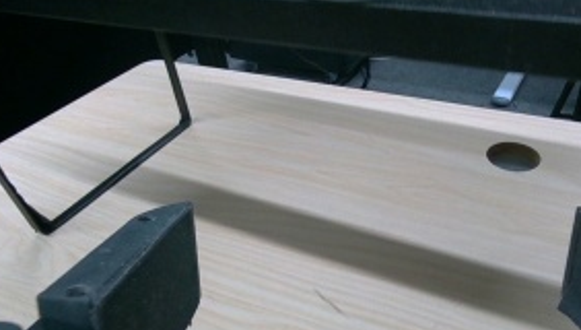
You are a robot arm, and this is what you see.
the point at (x=318, y=166) distance from viewpoint = 44.2 cm
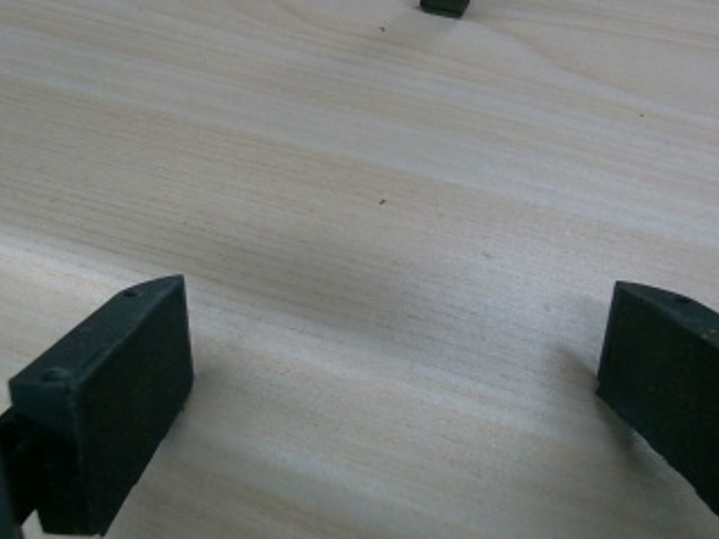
the point at (x=493, y=378) distance from viewpoint = 10.2 cm
